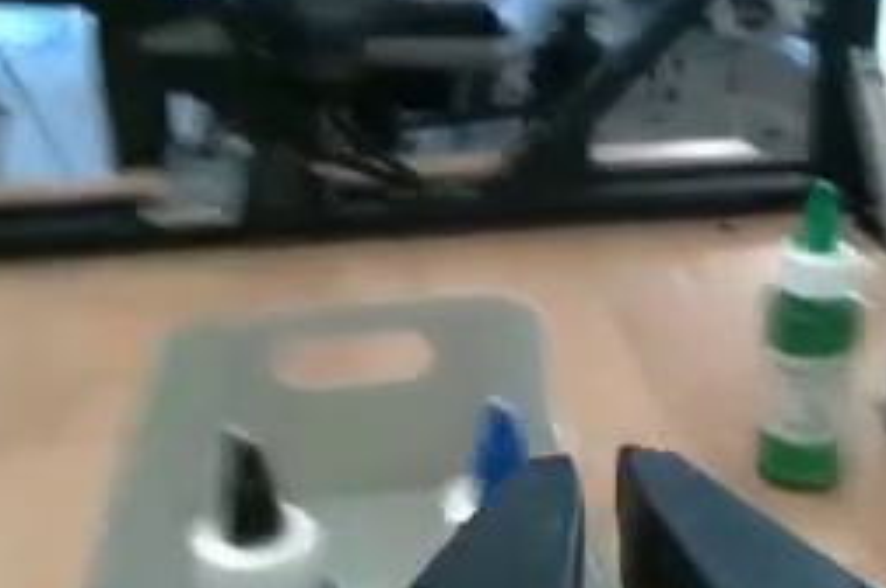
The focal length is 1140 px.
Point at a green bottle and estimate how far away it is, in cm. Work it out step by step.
Location: (810, 302)
Endpoints: (802, 489), (824, 182)
Size in pixels = √((824 − 802)² + (489 − 182)²) = 308 px
True size ≈ 12.2 cm
Distance from the camera = focal length × true size / size in pixels = 1140 × 12.2 / 308 = 45.2 cm
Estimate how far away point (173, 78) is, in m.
1.075
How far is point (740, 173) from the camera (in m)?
0.794
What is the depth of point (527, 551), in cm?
8.1
